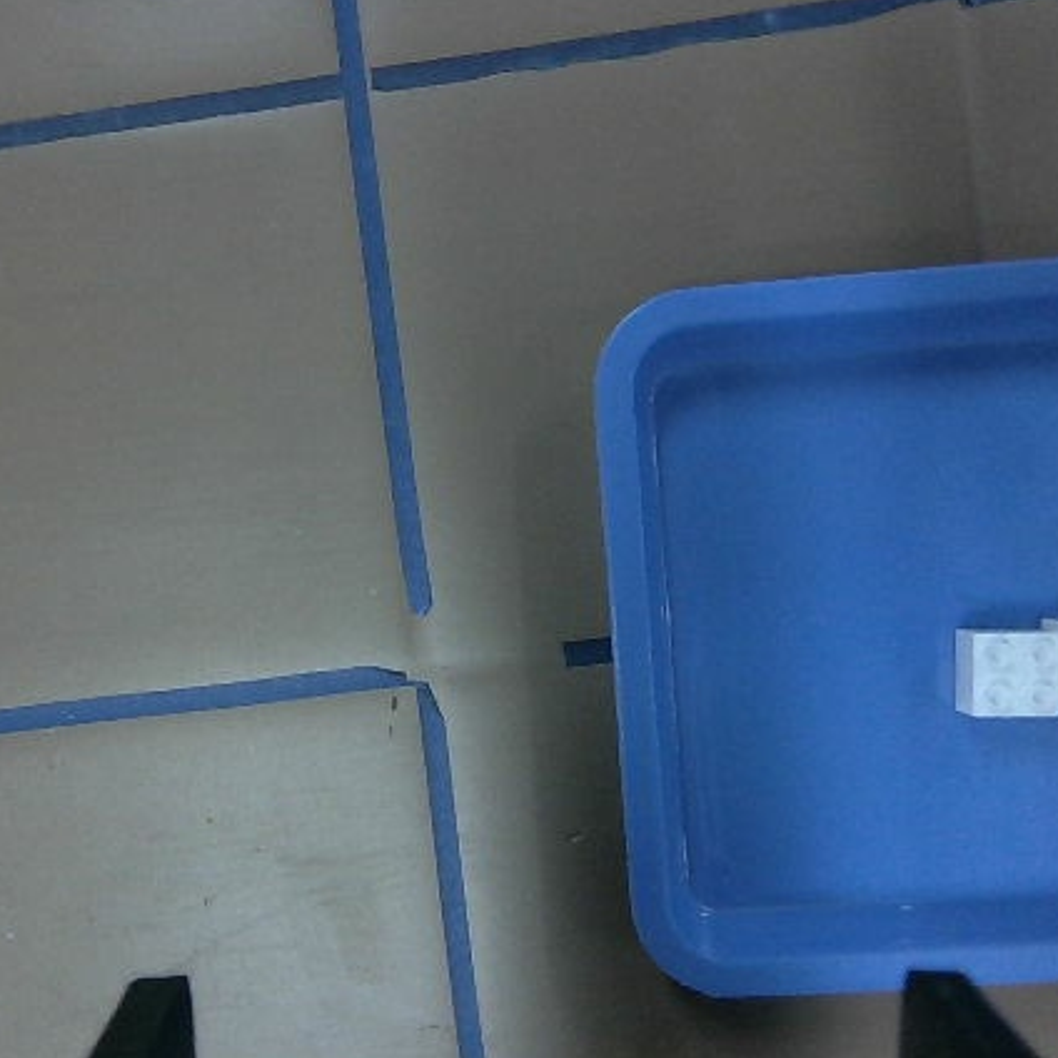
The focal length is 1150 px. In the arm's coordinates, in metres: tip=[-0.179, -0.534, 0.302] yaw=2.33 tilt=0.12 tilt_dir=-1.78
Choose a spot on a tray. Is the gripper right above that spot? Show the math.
Tray: pixel (859, 467)
Spot straight below the gripper: (545, 703)
Gap right in the picture ≈ 0.126 m
Gap up in the picture ≈ 0.095 m
Picture right, in the arm's axes = (cos(yaw), sin(yaw)) = (cos(2.33), sin(2.33)) = (-0.688, 0.725)
Picture up, in the arm's axes = (-sin(yaw), cos(yaw)) = (-0.725, -0.688)
Move = gap right × picture right + gap up × picture up = 0.126 × (-0.688, 0.725) + 0.095 × (-0.725, -0.688) = (-0.156, 0.026) m
Target = tip + move = (-0.179, -0.534) + (-0.156, 0.026) = (-0.335, -0.508) m
Distance to move = √((-0.156)² + 0.026²) = 0.158 m
Lined up (within 0.02 m)? 0.158 ≥ 0.02, so no
